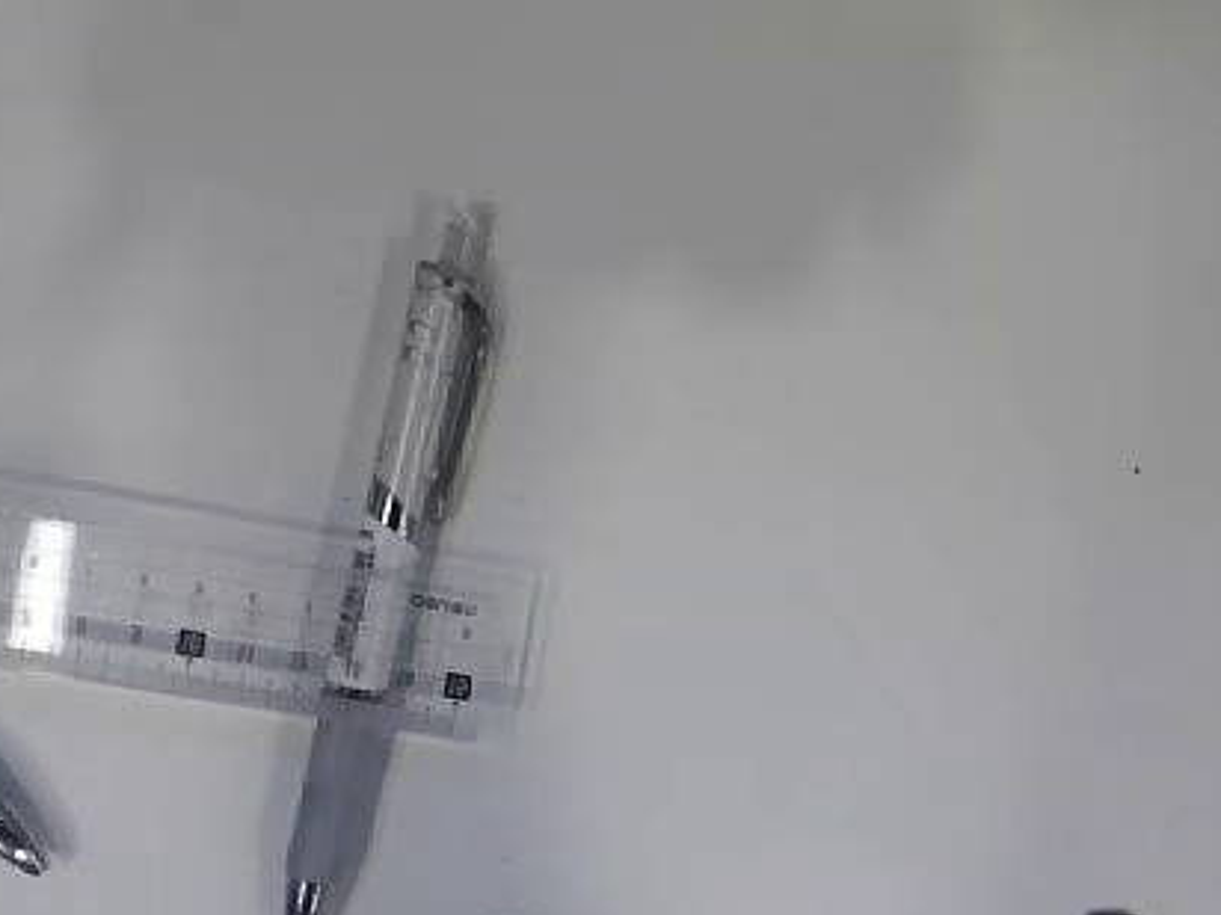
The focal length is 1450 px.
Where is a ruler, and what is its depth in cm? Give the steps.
Position in the image: (102, 584)
Edge pixels: (173, 694), (206, 505)
Size in the image = sqrt((206 - 173)^2 + (694 - 505)^2) = 192 px
Actual size ≈ 3.8 cm
Distance = focal length * actual size / size in the image = 1450 * 3.8 / 192 = 28.7 cm
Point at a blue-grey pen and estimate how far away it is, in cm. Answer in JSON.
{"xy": [448, 327], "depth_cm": 28.0}
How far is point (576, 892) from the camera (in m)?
0.305
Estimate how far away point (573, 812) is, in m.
0.303
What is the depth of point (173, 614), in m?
0.283
